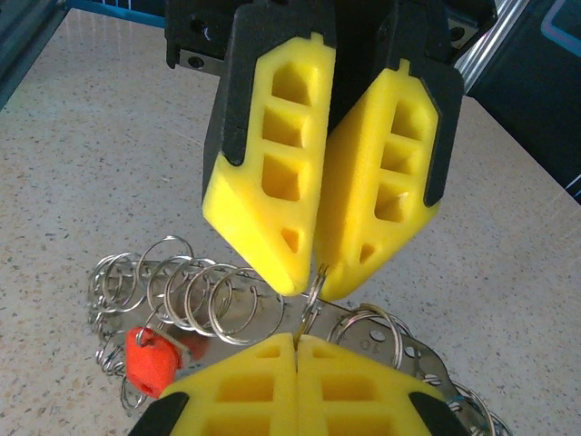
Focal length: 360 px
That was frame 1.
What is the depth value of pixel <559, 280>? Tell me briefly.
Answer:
It's 36.8 cm away.
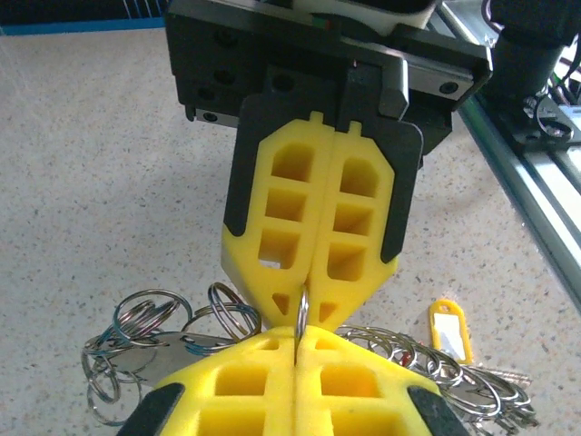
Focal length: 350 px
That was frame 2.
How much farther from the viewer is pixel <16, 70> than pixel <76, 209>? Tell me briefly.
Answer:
Roughly 17.7 cm farther from the camera.
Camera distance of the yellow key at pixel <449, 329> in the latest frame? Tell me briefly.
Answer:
22.8 cm or so.
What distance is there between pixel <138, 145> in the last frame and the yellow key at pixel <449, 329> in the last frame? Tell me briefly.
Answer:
They're about 33.5 cm apart.
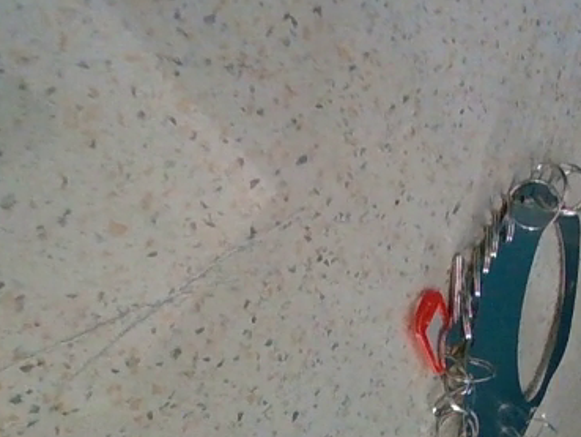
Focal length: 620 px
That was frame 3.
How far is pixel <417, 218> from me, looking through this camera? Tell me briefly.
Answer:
Roughly 23.9 cm.
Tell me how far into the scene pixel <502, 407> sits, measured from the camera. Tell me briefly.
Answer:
Close to 33.9 cm.
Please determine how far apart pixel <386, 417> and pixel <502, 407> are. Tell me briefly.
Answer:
Roughly 10.3 cm in a straight line.
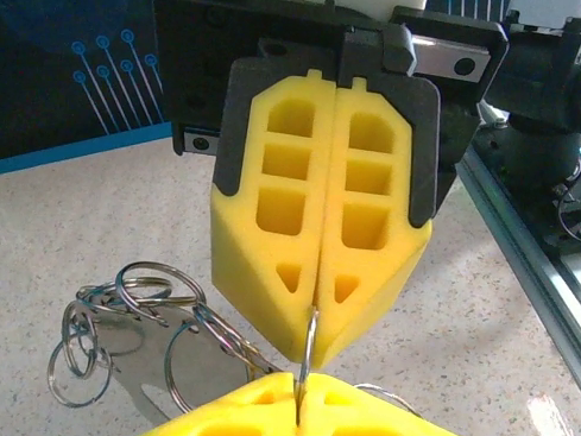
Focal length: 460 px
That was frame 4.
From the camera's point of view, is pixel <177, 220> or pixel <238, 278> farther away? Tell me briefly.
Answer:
Pixel <177, 220> is farther.
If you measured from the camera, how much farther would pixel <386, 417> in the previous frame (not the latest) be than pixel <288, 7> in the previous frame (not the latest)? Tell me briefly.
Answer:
Just about 10.3 cm.
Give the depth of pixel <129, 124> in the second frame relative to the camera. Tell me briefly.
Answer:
Roughly 39.6 cm from the viewpoint.
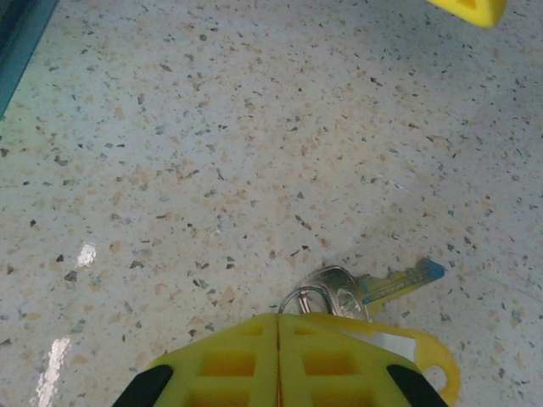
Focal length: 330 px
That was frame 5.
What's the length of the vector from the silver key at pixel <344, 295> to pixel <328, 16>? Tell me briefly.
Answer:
Around 13.2 cm, point to point.
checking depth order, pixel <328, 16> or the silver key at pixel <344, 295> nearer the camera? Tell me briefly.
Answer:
That's the silver key at pixel <344, 295>.
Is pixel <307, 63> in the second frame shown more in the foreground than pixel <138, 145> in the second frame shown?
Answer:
Yes.
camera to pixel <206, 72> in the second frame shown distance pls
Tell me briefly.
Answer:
Roughly 11.0 cm.
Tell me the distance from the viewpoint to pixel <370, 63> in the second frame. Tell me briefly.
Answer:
Around 9.9 cm.
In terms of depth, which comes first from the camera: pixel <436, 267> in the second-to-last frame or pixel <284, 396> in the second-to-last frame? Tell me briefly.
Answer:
Pixel <284, 396> in the second-to-last frame is nearer.
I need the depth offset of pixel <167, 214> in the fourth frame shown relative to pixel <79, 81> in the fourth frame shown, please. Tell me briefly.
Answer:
Estimated -15.8 cm.
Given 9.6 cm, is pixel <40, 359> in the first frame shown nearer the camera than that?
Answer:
No.
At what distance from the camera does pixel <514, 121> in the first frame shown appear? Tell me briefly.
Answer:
Roughly 64.0 cm.
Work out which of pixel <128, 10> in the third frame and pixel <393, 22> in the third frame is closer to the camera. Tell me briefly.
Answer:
The nearer one is pixel <128, 10> in the third frame.
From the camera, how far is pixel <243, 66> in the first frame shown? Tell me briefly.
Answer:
I'd say 8.2 cm.
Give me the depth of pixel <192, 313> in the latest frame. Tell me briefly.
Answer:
Its depth is about 9.5 cm.
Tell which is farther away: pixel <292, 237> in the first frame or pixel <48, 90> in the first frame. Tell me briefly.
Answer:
Pixel <48, 90> in the first frame is deeper.
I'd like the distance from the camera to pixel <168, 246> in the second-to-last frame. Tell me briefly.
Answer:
I'd estimate 48.2 cm.
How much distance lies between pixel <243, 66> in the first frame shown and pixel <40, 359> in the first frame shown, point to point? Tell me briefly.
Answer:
It's about 19.5 cm.
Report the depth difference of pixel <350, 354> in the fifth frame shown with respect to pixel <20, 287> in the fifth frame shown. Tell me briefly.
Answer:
My estimate is -2.0 cm.
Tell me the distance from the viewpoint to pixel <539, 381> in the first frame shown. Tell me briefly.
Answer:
I'd estimate 27.2 cm.
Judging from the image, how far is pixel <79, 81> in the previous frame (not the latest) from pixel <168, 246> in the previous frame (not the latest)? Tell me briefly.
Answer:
approx 35.7 cm
